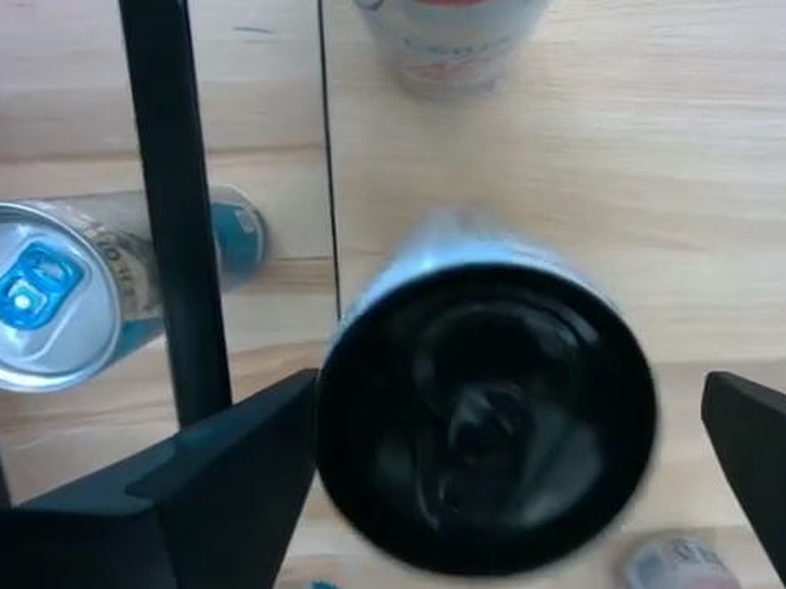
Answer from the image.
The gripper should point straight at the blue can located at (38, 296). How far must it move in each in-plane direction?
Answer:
126 millimeters to the left / 8 millimeters up
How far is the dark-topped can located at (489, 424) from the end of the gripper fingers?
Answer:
17 millimeters
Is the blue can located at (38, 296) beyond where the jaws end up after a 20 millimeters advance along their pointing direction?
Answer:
yes
